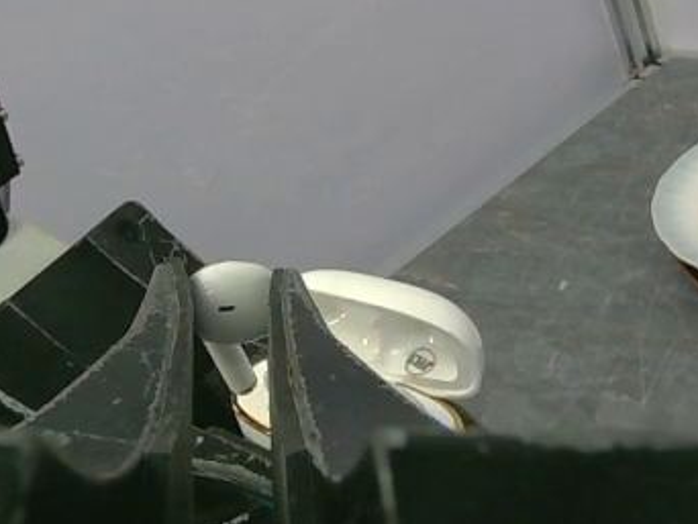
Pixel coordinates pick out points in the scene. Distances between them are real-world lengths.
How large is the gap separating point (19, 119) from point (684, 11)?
0.679m

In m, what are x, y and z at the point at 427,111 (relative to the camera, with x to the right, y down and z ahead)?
(0.079, -0.155, 0.820)

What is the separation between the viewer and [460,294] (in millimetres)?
704

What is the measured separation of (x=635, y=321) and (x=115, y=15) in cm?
46.5

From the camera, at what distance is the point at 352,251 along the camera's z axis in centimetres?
82.5

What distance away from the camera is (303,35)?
28.41 inches

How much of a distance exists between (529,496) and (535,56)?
887 mm

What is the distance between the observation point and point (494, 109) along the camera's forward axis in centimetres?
86.3

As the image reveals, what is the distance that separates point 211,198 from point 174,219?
0.039m

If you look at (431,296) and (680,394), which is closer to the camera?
(431,296)

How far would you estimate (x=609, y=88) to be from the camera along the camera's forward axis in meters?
0.938

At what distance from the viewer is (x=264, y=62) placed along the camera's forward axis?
2.331ft

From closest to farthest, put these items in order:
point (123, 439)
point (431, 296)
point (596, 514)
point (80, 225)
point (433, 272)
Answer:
point (596, 514) < point (123, 439) < point (431, 296) < point (80, 225) < point (433, 272)

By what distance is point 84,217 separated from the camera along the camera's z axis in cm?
67.0

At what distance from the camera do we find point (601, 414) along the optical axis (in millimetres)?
551

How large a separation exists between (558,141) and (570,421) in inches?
15.22

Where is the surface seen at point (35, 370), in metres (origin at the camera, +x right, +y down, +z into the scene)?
(-0.078, 0.027, 0.195)

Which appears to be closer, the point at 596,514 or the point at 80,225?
the point at 596,514

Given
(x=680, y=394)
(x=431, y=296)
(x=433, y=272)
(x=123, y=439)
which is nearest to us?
(x=123, y=439)

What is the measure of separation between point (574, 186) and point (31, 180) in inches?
19.11

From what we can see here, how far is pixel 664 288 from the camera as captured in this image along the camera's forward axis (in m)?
0.616

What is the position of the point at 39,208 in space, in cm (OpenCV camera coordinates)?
(-26.1, -4.4, 64.7)

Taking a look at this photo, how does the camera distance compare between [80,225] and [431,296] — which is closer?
[431,296]
